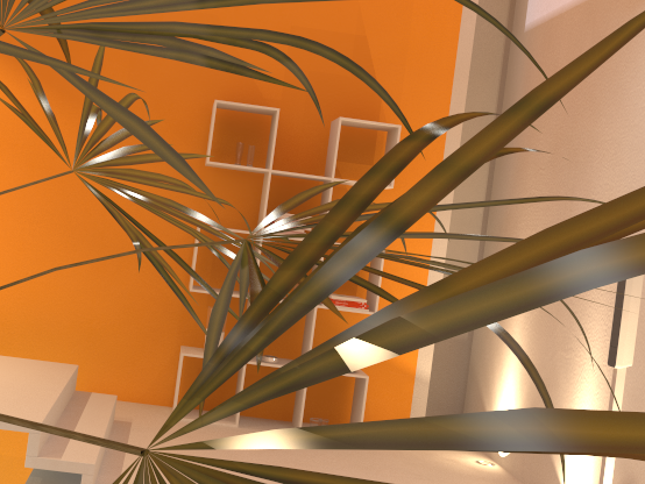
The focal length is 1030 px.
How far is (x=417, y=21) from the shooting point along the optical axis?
272 inches

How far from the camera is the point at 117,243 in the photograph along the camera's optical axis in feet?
21.9

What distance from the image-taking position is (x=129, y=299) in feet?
22.0

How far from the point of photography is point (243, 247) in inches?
68.4

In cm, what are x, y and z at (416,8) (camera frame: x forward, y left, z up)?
(692, -62, 156)

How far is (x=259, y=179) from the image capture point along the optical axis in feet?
22.3

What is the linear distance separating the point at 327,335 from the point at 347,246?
20.1 feet

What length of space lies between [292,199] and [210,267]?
500 cm

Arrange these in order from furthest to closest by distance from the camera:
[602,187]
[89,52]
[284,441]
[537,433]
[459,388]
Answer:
[459,388] > [89,52] > [602,187] > [284,441] > [537,433]

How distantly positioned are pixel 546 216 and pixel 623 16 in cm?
129

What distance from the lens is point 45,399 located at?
4903 mm

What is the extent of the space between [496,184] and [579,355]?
2.00 meters

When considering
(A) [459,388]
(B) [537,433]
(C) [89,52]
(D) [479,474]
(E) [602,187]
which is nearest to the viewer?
(B) [537,433]

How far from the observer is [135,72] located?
6665 millimetres

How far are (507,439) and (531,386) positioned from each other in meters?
5.61

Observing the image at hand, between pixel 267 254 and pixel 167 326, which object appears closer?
pixel 267 254

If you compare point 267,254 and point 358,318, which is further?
point 358,318

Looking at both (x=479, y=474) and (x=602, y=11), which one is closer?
(x=602, y=11)

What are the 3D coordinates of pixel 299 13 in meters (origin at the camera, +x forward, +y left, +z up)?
(6.81, 0.15, 1.52)

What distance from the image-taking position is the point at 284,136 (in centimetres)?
682

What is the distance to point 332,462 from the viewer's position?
5864 mm

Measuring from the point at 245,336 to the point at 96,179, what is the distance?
153 centimetres

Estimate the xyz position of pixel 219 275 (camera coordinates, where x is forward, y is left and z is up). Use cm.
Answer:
(678, 68, -22)
